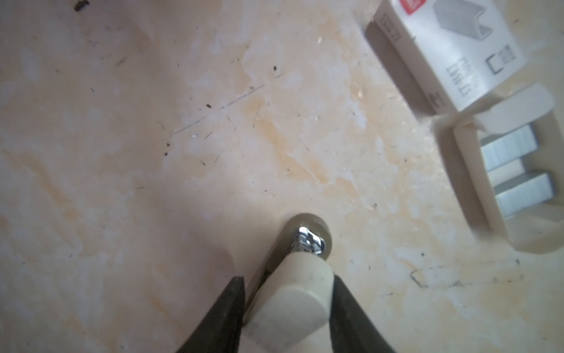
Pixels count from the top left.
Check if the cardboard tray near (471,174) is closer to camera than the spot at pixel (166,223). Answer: Yes.
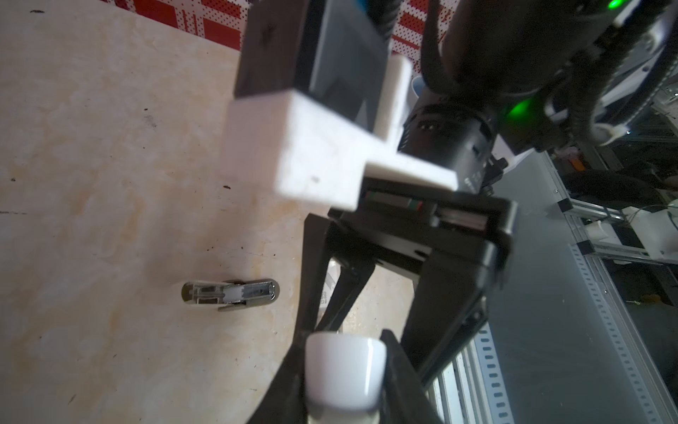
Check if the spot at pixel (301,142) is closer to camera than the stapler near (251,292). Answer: Yes.
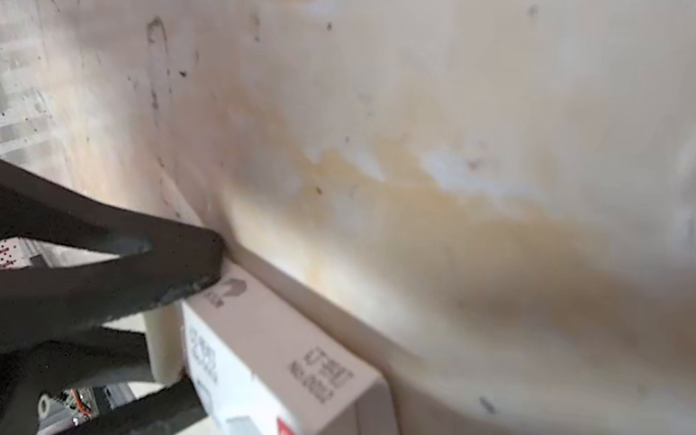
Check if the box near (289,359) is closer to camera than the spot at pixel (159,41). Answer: Yes.
